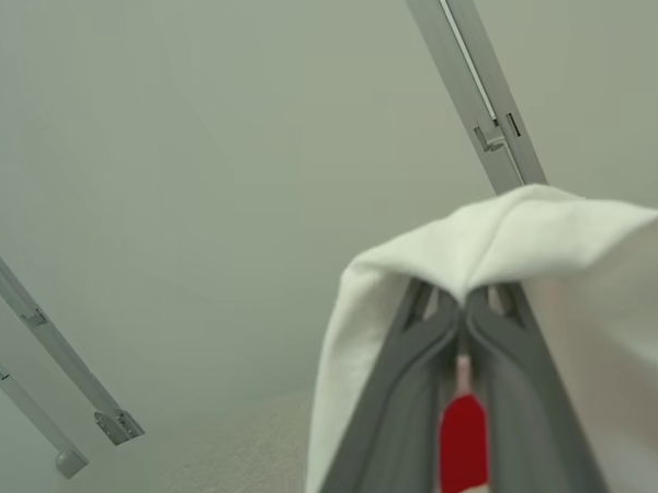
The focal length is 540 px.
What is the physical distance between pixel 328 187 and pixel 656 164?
1.424ft

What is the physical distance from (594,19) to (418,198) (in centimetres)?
31.6

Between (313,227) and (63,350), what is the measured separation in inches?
24.61

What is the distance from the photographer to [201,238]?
2.952 ft

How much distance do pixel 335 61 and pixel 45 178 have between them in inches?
21.27

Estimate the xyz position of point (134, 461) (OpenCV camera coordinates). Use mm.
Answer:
(-205, 232, 654)

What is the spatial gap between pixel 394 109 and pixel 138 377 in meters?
0.741

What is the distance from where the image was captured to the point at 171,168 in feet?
2.802

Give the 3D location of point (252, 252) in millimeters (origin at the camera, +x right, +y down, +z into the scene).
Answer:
(-111, 9, 876)

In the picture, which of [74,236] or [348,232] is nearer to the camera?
[348,232]

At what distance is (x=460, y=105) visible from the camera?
0.650m

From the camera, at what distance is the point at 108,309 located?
3.466 ft

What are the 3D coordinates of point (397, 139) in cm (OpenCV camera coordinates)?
(8.9, -13.8, 69.8)

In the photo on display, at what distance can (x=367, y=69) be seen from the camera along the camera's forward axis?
0.669 meters

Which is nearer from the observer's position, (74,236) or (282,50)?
(282,50)

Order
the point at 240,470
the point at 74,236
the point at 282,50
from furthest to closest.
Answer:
the point at 74,236, the point at 282,50, the point at 240,470

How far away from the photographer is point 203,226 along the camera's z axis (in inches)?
34.92

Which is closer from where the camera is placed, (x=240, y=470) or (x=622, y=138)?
(x=240, y=470)

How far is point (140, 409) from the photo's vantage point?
116.4 centimetres

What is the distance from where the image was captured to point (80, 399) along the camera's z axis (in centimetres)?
121.2

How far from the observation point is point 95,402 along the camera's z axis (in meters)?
1.205

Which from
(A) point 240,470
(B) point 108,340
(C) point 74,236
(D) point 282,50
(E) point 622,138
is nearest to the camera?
(A) point 240,470

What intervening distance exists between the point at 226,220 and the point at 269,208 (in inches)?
3.08
